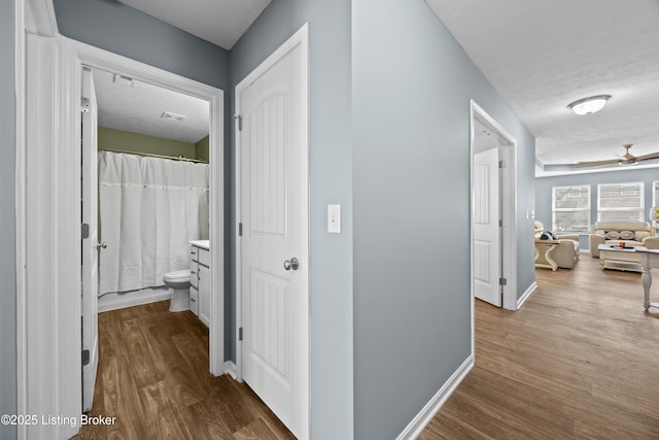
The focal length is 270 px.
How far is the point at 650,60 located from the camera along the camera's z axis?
2252 mm

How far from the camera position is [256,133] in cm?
179

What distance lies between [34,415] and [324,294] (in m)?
1.54

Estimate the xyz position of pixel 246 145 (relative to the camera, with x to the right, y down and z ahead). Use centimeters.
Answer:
(-58, -52, 190)

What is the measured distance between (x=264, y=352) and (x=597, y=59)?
3.47 m

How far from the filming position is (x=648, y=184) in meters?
7.33

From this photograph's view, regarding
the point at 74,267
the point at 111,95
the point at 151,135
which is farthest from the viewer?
the point at 151,135

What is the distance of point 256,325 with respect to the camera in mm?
1802

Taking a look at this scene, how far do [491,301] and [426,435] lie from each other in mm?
2602

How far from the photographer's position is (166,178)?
3998 millimetres

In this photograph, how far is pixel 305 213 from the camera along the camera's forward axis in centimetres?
137

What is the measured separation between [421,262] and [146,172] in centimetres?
394

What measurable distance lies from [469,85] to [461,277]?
5.00ft

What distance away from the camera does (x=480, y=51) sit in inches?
83.6

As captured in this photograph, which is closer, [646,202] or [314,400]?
[314,400]

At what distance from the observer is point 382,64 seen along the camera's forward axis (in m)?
1.29

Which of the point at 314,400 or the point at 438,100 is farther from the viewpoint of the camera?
the point at 438,100

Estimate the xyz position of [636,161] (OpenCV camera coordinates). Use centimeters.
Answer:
(524, -100, 464)

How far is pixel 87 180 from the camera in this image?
1612mm

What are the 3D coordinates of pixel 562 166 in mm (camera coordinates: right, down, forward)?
(6642, -1525, 7762)

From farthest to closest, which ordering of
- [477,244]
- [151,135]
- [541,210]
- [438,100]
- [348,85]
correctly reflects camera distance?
[541,210], [151,135], [477,244], [438,100], [348,85]

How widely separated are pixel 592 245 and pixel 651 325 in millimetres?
5448

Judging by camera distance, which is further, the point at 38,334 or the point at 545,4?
the point at 545,4
